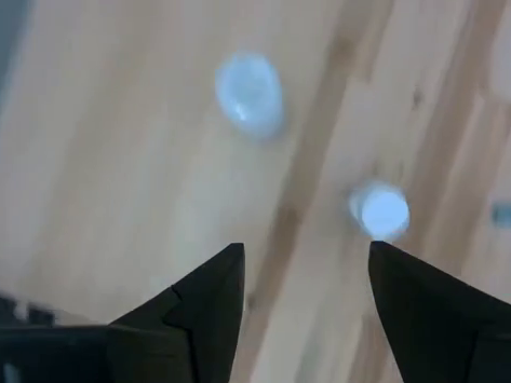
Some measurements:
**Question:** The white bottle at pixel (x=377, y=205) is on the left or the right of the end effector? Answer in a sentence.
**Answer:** To line up with the white bottle at pixel (x=377, y=205), the gripper must shift right.

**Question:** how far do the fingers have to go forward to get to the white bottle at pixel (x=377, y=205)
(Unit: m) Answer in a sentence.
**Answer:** Only counting the approach direction, the white bottle at pixel (x=377, y=205) is forward of the fingertip plane by 0.169 metres.

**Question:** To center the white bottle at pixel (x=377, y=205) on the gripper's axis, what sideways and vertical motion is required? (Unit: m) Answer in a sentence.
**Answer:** To line the gripper up with the white bottle at pixel (x=377, y=205) in its own frame, it should move 0.073 metres to the right and 0.048 metres down.

